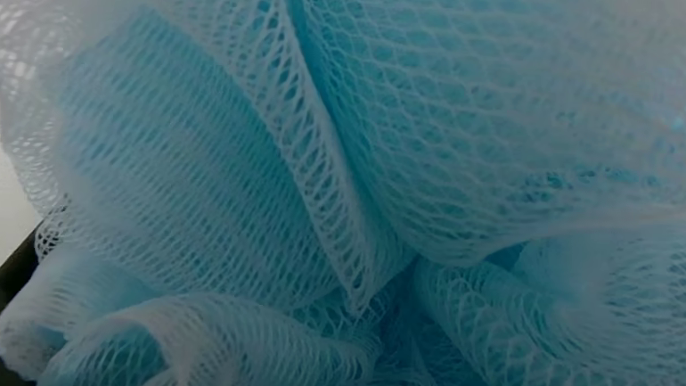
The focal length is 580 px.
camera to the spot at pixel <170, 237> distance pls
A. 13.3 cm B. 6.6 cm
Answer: B
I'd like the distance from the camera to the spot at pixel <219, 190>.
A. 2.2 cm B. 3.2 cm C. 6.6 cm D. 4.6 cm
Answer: C
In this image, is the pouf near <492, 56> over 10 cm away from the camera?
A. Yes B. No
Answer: B
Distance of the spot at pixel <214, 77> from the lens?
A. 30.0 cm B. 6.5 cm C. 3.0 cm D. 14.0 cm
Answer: B
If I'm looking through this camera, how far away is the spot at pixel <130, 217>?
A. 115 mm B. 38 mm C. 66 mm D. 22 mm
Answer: C
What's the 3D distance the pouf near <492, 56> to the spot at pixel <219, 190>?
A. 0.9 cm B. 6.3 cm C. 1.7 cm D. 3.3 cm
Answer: D
